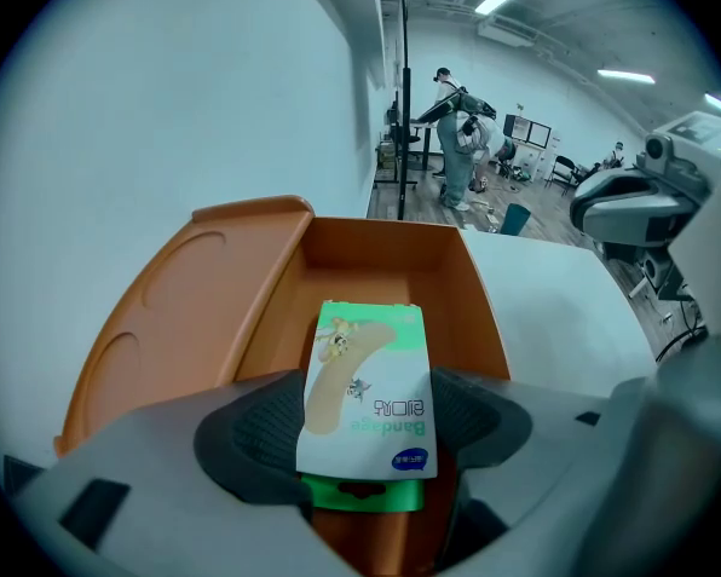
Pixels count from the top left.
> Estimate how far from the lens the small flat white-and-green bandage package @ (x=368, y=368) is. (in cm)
About 10.0 centimetres
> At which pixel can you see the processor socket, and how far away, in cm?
Processor socket not found
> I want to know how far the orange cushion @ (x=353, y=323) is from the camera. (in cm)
Can't see any orange cushion
